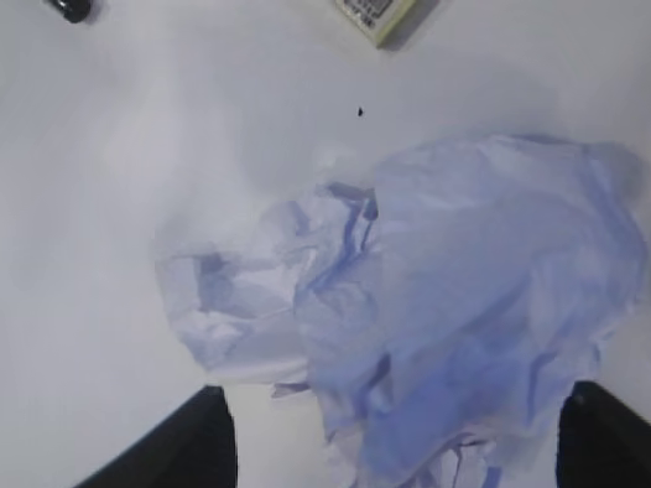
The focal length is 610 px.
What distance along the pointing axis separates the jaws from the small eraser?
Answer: 7.4 centimetres ahead.
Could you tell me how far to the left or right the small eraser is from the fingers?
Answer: Best guess: 0.3 centimetres left.
